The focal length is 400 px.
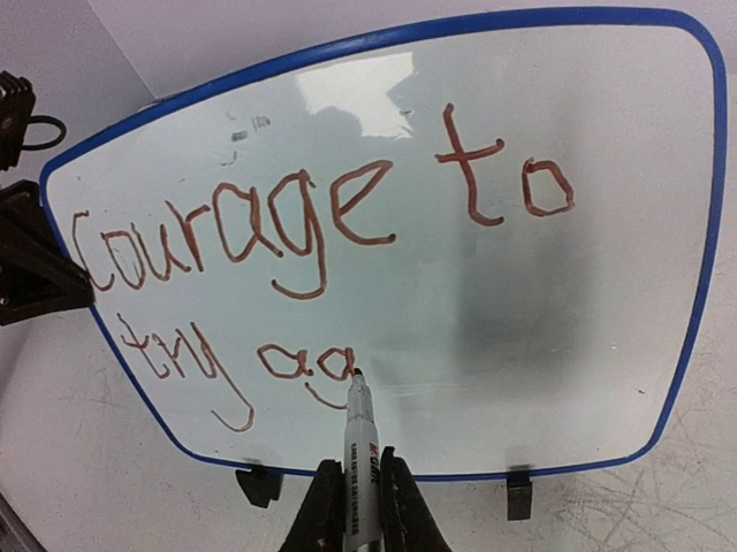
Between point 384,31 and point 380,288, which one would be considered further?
point 380,288

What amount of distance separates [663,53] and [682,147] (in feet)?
0.103

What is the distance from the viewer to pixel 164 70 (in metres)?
0.652

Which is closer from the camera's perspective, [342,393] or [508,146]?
[508,146]

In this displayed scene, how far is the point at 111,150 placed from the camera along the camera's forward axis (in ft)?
0.453

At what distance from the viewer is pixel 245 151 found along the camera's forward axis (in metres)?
0.128

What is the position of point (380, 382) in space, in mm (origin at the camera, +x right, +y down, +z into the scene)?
(9, 45, 167)

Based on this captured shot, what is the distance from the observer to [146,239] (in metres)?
0.156

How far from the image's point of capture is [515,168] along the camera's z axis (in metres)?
0.113

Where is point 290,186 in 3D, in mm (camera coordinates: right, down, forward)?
(-23, -31, 132)

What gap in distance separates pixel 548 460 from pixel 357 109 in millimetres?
186

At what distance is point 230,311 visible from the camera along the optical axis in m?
0.165

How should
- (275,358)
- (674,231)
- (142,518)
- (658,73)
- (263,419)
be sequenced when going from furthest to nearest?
1. (142,518)
2. (263,419)
3. (275,358)
4. (674,231)
5. (658,73)

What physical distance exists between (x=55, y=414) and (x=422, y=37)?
1.545 ft

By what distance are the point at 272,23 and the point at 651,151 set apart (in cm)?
59.9

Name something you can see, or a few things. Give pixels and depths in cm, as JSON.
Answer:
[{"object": "white marker", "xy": [362, 444], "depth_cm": 10.2}, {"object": "whiteboard", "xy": [553, 311], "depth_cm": 13.4}]

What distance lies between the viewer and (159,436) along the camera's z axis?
28.3 cm

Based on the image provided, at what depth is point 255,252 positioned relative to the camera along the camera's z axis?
5.83 inches
